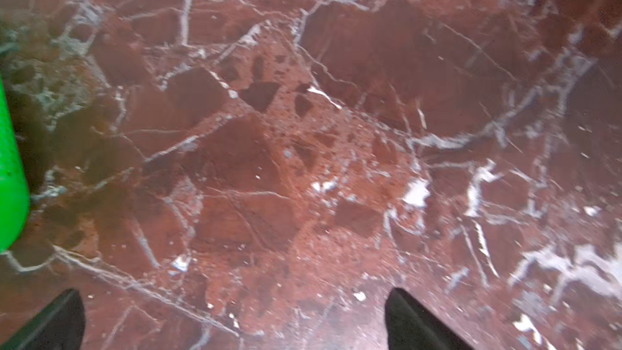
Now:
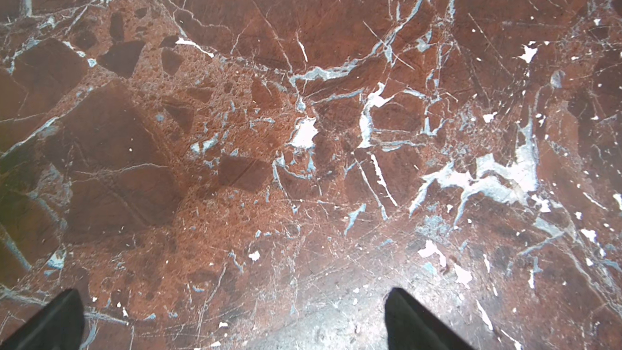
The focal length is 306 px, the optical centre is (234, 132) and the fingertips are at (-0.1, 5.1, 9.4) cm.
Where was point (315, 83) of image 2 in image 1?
[430, 149]
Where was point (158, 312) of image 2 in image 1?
[266, 330]
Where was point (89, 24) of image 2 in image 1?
[234, 61]
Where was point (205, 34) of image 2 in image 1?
[335, 88]
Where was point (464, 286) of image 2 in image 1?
out of view
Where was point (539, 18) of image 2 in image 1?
out of view
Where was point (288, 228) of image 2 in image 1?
[394, 277]
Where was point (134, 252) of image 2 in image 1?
[250, 270]
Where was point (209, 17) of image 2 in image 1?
[340, 73]
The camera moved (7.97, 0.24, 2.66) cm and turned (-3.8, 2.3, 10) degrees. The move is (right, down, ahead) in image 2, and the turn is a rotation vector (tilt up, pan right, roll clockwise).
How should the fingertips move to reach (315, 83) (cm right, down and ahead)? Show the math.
In image 1: (430, 149)
Lens distortion: small
Without the rotation = (430, 149) rotated by (3.8, -2.3, -10) degrees = (412, 96)
Disparity in x = 412 - 315 = 97 px
Pixels from centre = 412 - 234 = 178 px
Depth = (focal length · move right - pixels from centre · move ahead) / disparity = (306 · 7.97 - 178 · 2.66) / 97 = (2438.82 - 473.48) / 97 = 1965.34 / 97 = 20.3 cm
Right of the camera ≈ 5.4 cm
Down from the camera ≈ -3.1 cm
From the fingertips = (right, down, depth) - fingertips = (5.4, -3.1, 20.3) - (-0.1, 5.1, 9.4) = (5.5, -8.2, 10.9) cm
Is that point where the fingertips would close? no
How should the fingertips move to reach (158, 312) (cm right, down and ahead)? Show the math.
In image 1: (266, 330)
Lens distortion: small
Without the rotation = (266, 330) rotated by (3.8, -2.3, -10) degrees = (283, 294)
Disparity in x = 283 - 158 = 125 px
Pixels from centre = 283 - 234 = 49 px
Depth = (focal length · move right - pixels from centre · move ahead) / disparity = (306 · 7.97 - 49 · 2.66) / 125 = (2438.82 - 130.34) / 125 = 2308.48 / 125 = 18.5 cm
Right of the camera ≈ -4.6 cm
Down from the camera ≈ 10.1 cm
From the fingertips = (right, down, depth) - fingertips = (-4.6, 10.1, 18.5) - (-0.1, 5.1, 9.4) = (-4.5, 5.0, 9.1) cm
Is that point where the fingertips would close? no
